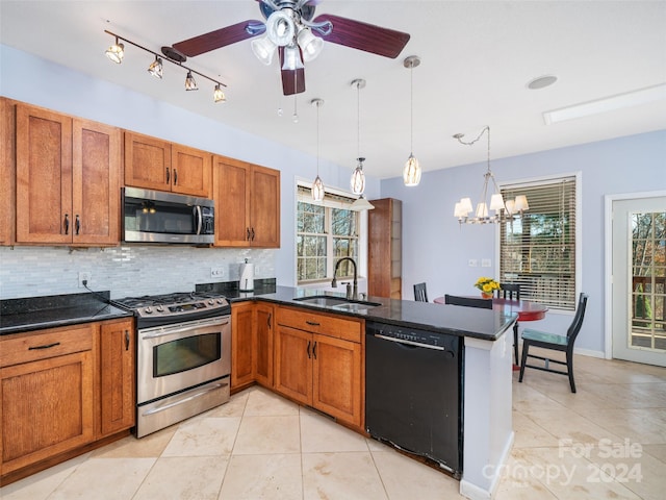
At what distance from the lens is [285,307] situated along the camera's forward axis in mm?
2730

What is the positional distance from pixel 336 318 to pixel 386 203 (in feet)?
11.5

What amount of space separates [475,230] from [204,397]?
4364 mm

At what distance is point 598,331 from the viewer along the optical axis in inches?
158

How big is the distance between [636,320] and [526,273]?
4.21 ft

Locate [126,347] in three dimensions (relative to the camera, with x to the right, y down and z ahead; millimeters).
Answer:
(-1456, 686, 2176)

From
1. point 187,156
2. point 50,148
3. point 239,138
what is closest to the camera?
point 50,148

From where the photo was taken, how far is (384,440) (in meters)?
2.07

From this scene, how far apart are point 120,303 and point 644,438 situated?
408 cm

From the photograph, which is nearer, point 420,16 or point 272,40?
point 272,40

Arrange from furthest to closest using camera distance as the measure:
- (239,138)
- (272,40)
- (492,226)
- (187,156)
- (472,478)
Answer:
(492,226) → (239,138) → (187,156) → (472,478) → (272,40)

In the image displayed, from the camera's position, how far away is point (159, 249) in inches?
116

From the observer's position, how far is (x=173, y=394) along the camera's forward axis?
7.81ft

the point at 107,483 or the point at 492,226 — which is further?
the point at 492,226

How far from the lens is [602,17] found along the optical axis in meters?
1.85

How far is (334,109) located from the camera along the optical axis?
122 inches

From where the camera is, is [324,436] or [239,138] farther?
[239,138]

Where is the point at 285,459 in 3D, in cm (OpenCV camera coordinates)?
(-31, 137, 202)

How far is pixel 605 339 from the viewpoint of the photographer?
398cm

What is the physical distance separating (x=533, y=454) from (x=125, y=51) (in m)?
3.96

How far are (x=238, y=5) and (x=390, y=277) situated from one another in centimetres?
437

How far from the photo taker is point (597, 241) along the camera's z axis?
13.2 feet

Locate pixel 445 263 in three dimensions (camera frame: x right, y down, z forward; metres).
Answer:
(1.91, 0.22, 5.23)
